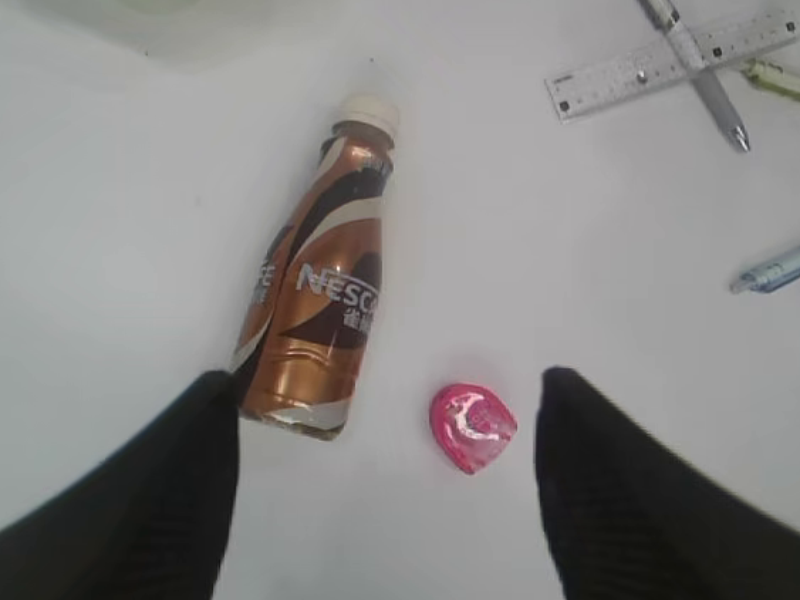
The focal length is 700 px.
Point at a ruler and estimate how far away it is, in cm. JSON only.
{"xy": [648, 70], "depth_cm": 41.1}
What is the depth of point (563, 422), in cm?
10.3
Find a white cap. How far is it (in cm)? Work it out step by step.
Location: (370, 110)
Edges: (341, 103), (398, 123)
Apparent size = sqrt((398 - 341)^2 + (123 - 103)^2) = 60 px
Physical size ≈ 2.9 cm
Depth = focal length * physical size / apparent size = 700 * 2.9 / 60 = 33.8 cm
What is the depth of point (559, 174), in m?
0.396
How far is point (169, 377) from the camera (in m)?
0.338
